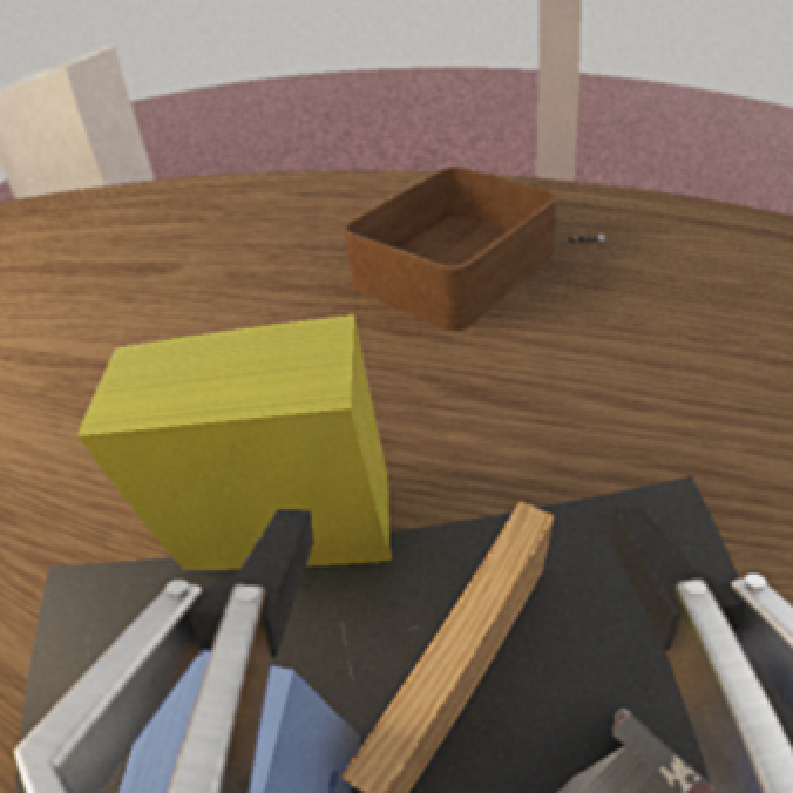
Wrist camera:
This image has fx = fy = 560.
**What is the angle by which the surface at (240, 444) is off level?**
90 degrees

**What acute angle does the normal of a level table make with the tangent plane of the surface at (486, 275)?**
0 degrees

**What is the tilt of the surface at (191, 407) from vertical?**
90 degrees

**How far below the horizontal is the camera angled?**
45 degrees

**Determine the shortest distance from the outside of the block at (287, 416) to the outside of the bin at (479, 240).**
14.3 cm

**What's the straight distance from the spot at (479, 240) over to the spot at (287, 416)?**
36.3 cm

